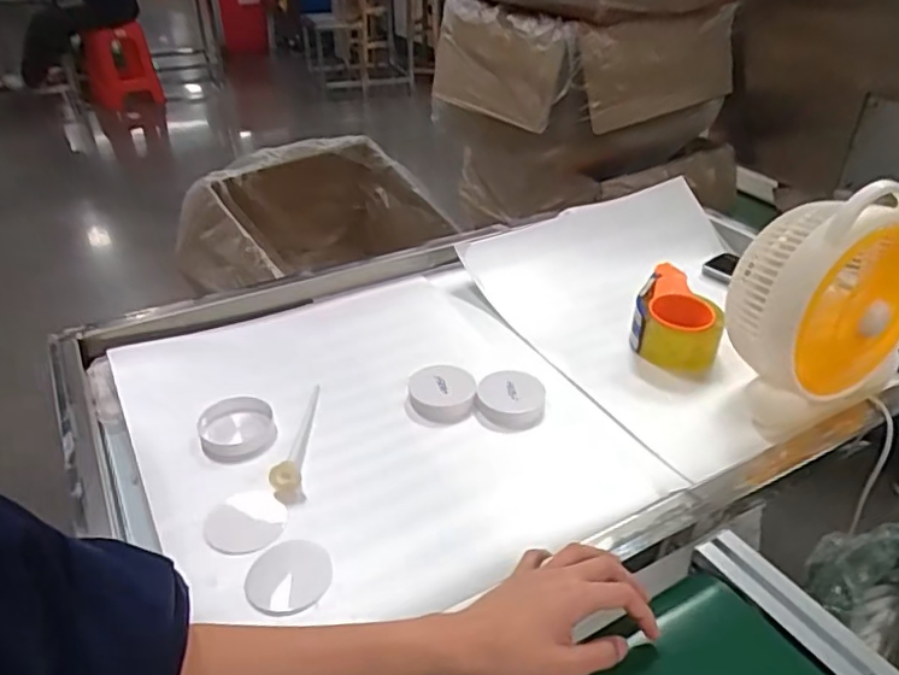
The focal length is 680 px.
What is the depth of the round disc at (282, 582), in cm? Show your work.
Edges: (245, 578), (332, 578)
True size ~ 7.3 cm
Size in the image = 332 - 245 = 87 px
Distance = focal length * true size / size in the image = 680 * 7.3 / 87 = 57.1 cm
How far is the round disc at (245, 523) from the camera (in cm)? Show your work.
Edges: (203, 523), (285, 523)
True size ~ 7.6 cm
Size in the image = 285 - 203 = 82 px
Distance = focal length * true size / size in the image = 680 * 7.6 / 82 = 63.0 cm
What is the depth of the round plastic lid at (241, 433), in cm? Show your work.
Edges: (197, 429), (276, 429)
True size ~ 8.6 cm
Size in the image = 276 - 197 = 79 px
Distance = focal length * true size / size in the image = 680 * 8.6 / 79 = 74.0 cm
